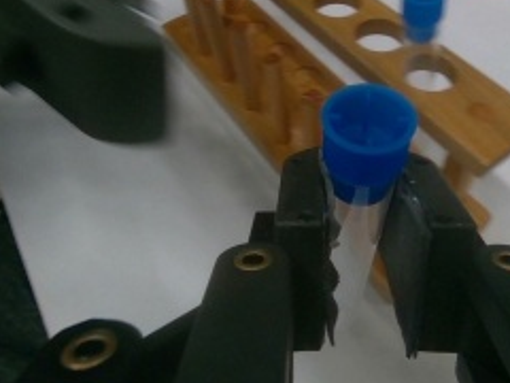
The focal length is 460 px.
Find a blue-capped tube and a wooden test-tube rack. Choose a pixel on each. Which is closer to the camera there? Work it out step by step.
Blue-capped tube: pixel (368, 113), depth: about 7.1 cm
Wooden test-tube rack: pixel (268, 79), depth: about 22.4 cm
Compare the depths: 7.1 < 22.4
Closer: blue-capped tube
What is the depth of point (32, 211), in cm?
25.5
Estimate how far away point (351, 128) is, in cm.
7.2
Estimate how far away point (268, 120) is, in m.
0.270
